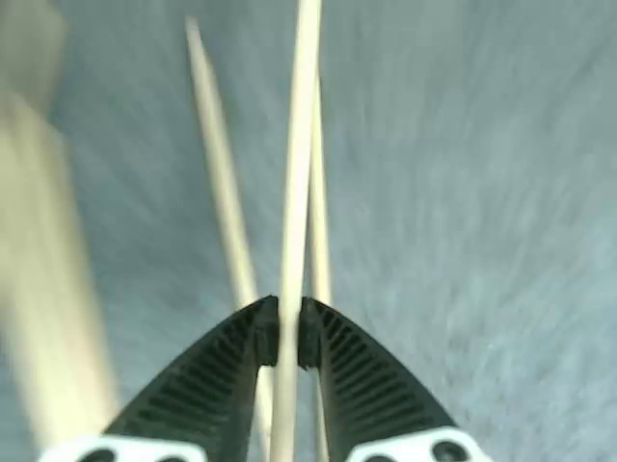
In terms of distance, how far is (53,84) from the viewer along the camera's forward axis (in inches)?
6.18

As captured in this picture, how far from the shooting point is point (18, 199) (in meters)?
0.158

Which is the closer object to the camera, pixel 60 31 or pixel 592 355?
pixel 60 31

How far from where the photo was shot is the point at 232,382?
0.093 meters

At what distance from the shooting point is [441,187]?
171 mm

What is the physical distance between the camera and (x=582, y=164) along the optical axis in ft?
0.572

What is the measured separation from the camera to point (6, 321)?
0.510 feet

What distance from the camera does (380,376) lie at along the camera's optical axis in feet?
0.310

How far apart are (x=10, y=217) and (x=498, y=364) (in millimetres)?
194

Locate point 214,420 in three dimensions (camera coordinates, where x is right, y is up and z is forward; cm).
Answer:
(-2.0, -3.6, 8.3)

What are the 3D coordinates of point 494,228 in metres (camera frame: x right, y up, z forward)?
(0.070, 0.001, 0.173)

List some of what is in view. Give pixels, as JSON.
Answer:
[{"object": "wooden chopstick", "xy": [302, 144]}]

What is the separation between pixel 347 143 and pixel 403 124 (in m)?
0.023

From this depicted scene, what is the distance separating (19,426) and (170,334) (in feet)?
0.218

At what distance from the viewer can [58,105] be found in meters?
0.158

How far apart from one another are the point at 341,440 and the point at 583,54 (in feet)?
0.567
